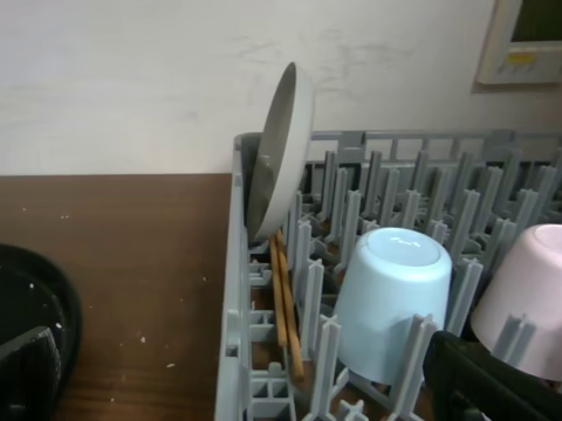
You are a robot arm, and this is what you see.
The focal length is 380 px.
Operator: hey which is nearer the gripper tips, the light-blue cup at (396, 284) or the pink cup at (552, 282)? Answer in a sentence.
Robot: The light-blue cup is nearer.
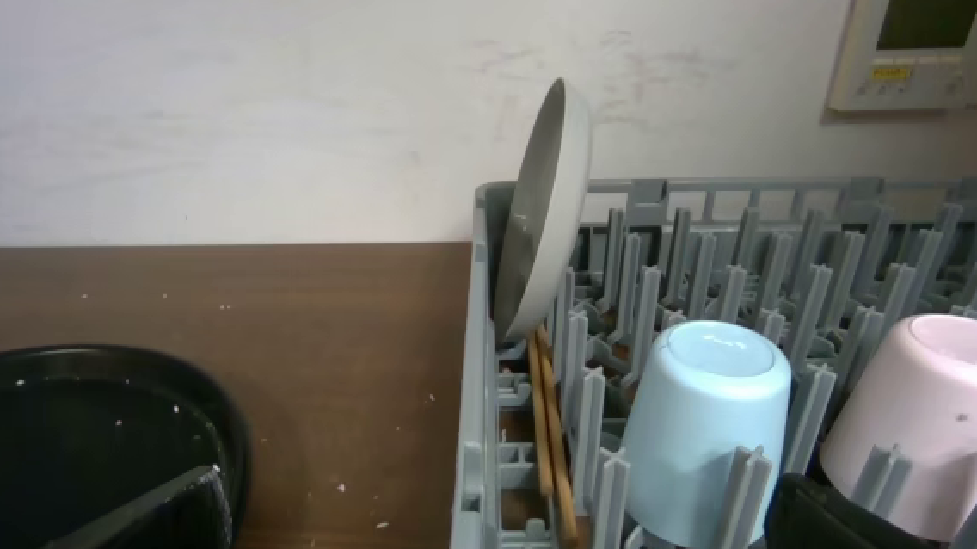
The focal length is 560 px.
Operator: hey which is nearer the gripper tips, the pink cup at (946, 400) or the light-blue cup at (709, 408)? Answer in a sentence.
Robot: The light-blue cup is nearer.
